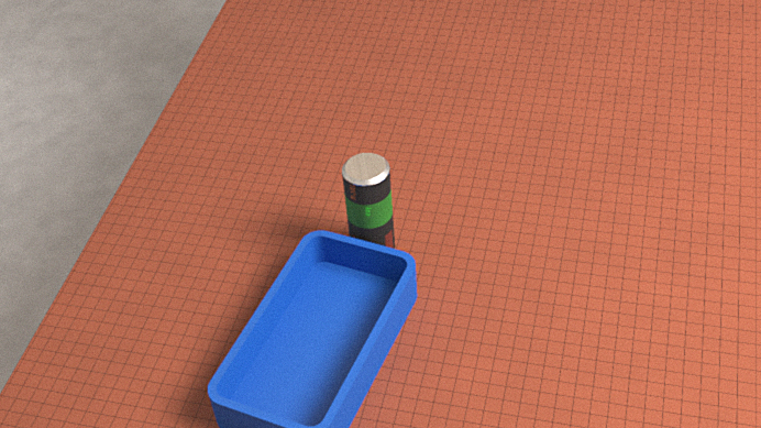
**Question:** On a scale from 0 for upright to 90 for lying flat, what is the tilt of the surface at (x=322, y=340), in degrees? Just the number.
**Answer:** 90

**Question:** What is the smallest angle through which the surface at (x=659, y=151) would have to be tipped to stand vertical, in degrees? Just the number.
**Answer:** 90

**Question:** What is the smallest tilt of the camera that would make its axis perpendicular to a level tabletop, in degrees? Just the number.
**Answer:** 46

